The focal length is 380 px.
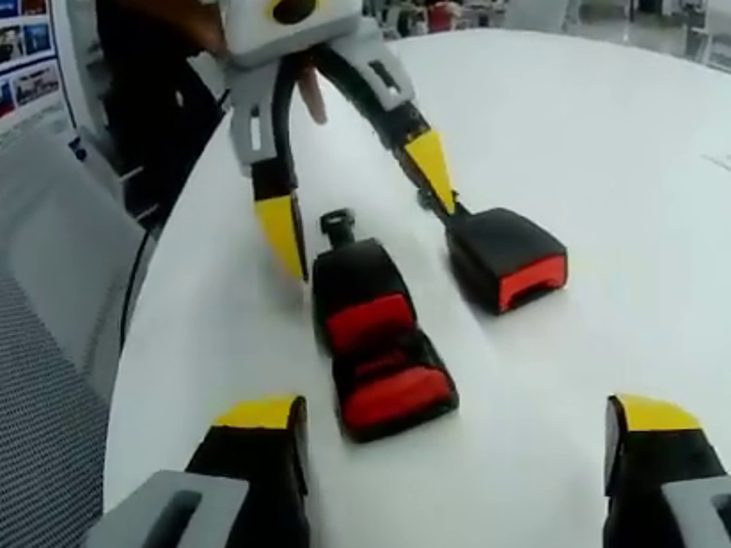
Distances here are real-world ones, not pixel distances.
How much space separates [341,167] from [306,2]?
0.884ft

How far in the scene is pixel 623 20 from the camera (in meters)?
3.267

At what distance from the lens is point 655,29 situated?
285.4 cm

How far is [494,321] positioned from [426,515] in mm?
111

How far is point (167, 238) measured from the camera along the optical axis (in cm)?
40.0

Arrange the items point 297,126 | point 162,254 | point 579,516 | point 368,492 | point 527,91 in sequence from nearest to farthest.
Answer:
point 579,516
point 368,492
point 162,254
point 527,91
point 297,126

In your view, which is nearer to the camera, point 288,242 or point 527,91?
point 288,242

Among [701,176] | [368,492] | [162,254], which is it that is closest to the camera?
[368,492]

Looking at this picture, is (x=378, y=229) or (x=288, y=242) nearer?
(x=288, y=242)

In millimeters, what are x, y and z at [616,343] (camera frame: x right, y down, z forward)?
(127, 39, 161)

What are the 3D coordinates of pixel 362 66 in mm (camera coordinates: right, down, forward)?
(-6, -121, 197)

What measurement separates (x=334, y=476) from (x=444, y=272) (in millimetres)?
143

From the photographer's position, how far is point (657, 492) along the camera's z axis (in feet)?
0.164

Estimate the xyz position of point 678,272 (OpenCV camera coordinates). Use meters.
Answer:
(0.194, 0.004, 0.176)

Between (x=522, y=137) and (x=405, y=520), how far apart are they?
1.271ft

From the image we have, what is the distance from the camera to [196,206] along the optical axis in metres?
0.449

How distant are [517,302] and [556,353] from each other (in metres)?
0.039

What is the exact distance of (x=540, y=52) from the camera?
78.2 centimetres

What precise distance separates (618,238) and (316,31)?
233 mm

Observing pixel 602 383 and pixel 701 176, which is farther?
pixel 701 176

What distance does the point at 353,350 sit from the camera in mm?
177

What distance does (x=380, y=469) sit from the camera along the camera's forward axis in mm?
153

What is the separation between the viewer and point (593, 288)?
0.629ft
